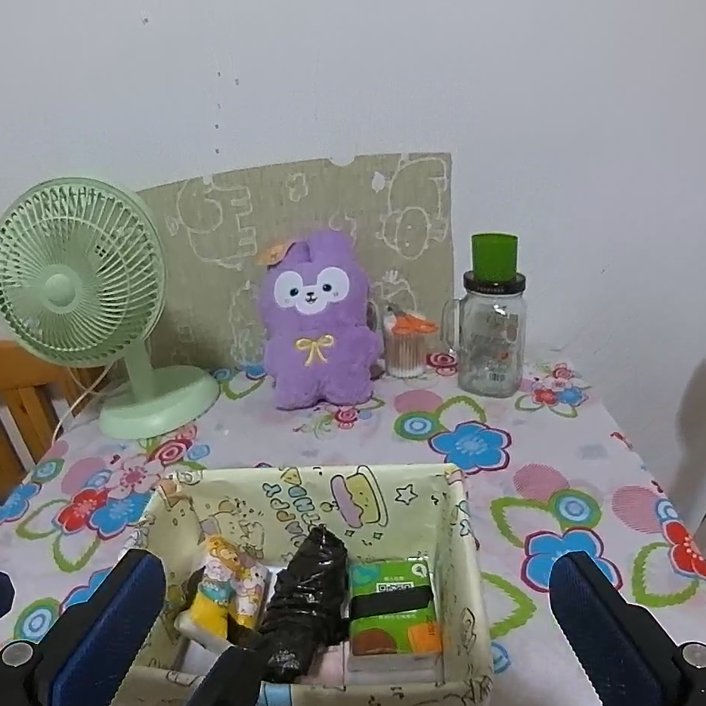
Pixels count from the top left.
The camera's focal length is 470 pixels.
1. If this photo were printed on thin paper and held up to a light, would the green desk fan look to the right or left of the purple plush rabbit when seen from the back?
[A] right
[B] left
A
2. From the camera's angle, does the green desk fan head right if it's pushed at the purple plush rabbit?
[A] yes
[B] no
A
